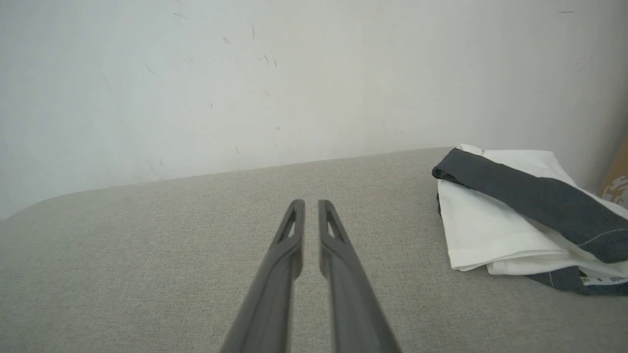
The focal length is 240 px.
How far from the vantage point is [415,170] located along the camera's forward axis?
0.401 meters

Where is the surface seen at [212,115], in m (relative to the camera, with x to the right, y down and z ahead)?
(-0.253, -0.149, 0.609)

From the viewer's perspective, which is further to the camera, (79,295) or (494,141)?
(494,141)

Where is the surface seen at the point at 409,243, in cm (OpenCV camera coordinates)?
(10.2, 7.4, 25.5)

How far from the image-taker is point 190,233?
310mm

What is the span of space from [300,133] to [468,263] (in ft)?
1.587

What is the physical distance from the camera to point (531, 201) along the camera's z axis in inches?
7.77

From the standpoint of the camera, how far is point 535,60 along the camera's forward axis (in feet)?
1.722

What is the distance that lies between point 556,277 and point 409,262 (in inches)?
4.75

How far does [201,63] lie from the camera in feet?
1.808

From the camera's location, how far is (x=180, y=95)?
0.587m

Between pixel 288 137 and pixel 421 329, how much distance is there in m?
0.519

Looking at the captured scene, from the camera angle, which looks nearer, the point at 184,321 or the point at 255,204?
the point at 184,321

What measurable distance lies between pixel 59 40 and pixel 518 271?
0.929m

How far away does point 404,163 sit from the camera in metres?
0.432

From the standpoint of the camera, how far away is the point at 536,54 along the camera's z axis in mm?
518

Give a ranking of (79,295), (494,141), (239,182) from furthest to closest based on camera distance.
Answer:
(494,141), (239,182), (79,295)

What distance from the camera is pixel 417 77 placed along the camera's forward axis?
0.554 metres

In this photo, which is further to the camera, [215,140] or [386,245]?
[215,140]

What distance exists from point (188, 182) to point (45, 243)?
0.734 ft

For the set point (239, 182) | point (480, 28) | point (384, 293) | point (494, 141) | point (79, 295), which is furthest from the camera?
point (494, 141)

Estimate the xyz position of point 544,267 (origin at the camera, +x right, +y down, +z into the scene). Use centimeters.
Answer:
(19.8, 8.0, 19.7)

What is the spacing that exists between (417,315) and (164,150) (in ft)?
2.303
